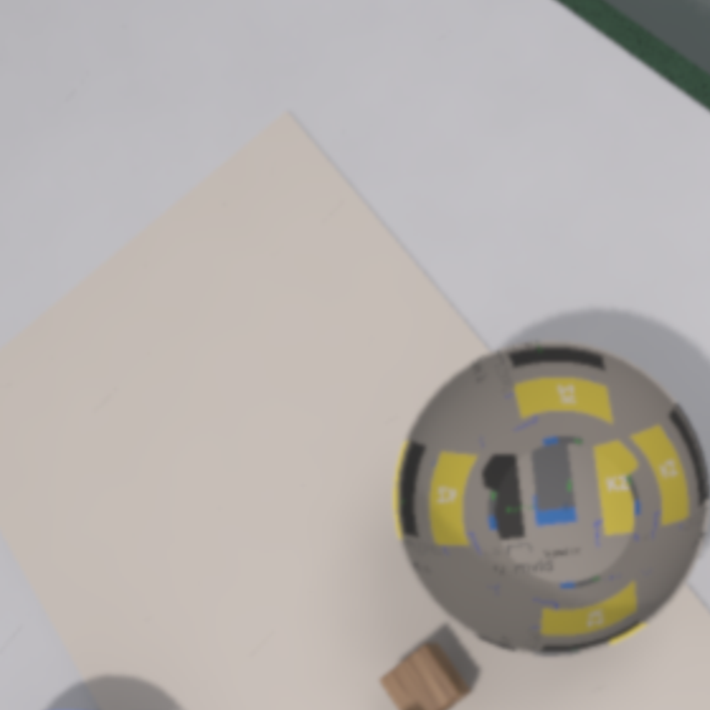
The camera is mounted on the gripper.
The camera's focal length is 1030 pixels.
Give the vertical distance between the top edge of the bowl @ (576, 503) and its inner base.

about 6.7 centimeters

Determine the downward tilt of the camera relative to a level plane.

about 67°

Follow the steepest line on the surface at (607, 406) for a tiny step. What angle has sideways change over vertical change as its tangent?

about 31°

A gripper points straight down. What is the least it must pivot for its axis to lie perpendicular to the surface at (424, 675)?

about 1°

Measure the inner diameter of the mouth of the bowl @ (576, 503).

about 12.6 centimeters

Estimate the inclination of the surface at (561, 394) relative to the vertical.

about 30°

